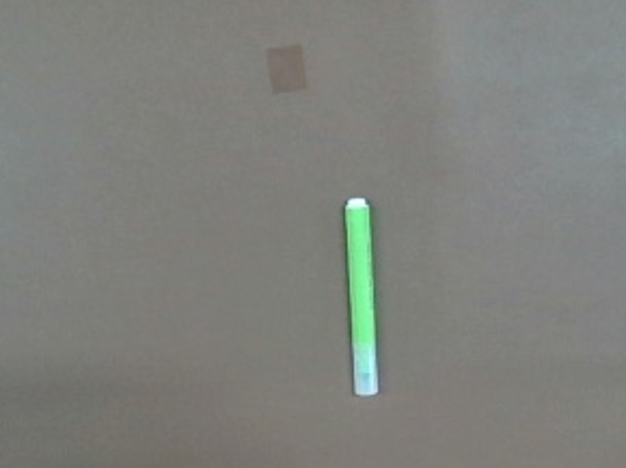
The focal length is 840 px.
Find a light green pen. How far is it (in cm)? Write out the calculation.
Location: (359, 212)
Opposite edges: (357, 199), (365, 395)
Size in pixels = √((365 − 357)² + (395 − 199)²) = 196 px
Physical size ≈ 13.3 cm
Depth = focal length × physical size ÷ size in pixels = 840 × 13.3 ÷ 196 = 57.0 cm
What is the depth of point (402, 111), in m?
0.555
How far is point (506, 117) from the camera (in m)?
0.554
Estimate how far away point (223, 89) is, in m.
0.556
